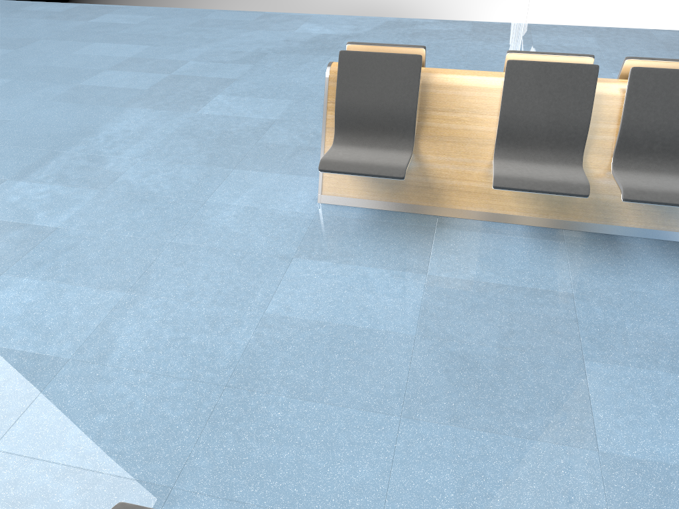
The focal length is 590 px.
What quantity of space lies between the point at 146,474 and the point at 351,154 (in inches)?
81.4

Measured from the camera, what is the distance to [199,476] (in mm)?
2105

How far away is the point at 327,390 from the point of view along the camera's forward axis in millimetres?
2445

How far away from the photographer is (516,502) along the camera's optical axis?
6.61 feet

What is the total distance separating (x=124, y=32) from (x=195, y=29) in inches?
35.3

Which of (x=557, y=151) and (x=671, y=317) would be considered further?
(x=557, y=151)

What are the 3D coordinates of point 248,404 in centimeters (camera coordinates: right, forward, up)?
(-37, 238, -61)

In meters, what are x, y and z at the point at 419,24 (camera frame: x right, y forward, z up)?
(1.06, 7.83, 3.07)

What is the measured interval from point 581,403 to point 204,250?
2.07 metres

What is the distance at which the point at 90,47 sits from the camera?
22.8 feet

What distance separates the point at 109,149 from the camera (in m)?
4.50

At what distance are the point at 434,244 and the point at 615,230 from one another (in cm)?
107

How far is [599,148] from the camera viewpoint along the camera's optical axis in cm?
335

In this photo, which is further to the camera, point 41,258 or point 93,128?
point 93,128

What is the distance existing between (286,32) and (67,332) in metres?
5.77

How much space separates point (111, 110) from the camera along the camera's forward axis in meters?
5.20

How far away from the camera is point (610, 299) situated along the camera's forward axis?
293 centimetres

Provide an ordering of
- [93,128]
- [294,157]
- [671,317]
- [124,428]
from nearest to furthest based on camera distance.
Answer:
[124,428] → [671,317] → [294,157] → [93,128]

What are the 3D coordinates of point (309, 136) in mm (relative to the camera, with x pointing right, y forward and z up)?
(-240, 4674, 936)

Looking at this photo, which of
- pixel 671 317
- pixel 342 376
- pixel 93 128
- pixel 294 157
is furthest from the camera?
pixel 93 128

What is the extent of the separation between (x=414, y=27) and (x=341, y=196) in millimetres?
4819

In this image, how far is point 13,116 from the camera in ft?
16.7

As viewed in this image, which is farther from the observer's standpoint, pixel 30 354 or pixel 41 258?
pixel 41 258
